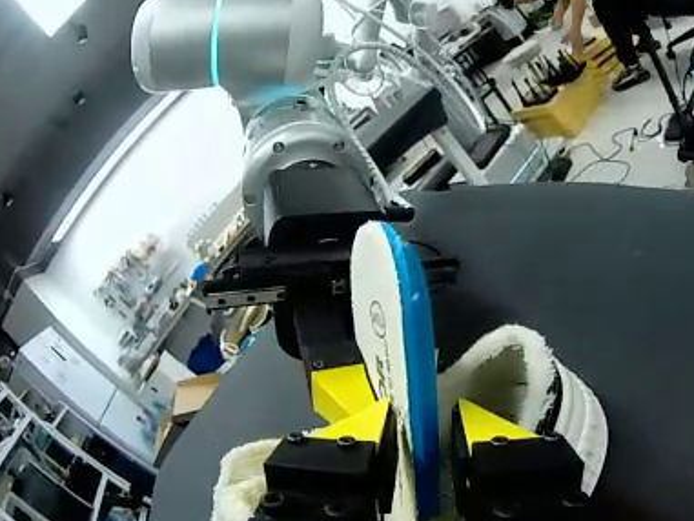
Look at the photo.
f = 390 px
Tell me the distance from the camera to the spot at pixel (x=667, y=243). approx. 6.0 in
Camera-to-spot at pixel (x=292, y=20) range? approx. 9.7 in
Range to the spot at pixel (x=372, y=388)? approx. 5.2 in
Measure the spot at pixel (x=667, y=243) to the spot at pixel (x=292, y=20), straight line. approx. 11.4 in
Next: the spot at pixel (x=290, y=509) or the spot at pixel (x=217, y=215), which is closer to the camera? the spot at pixel (x=290, y=509)
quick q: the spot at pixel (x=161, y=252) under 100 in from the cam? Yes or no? no
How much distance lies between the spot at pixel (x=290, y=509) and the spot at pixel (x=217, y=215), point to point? approx. 182.6 in
